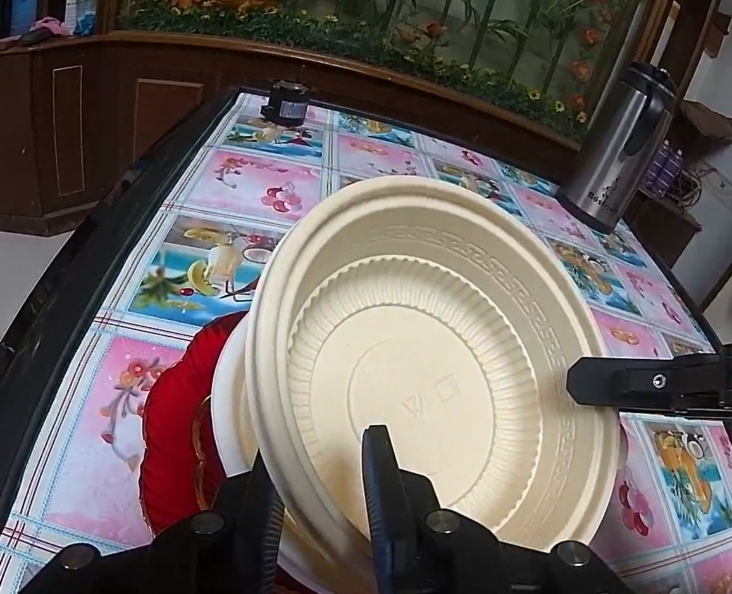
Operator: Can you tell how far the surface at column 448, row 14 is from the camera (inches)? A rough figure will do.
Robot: 48 in
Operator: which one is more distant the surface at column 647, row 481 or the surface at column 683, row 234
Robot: the surface at column 683, row 234
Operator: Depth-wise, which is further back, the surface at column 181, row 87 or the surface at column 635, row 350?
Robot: the surface at column 181, row 87
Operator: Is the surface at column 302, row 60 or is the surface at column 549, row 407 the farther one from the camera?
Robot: the surface at column 302, row 60
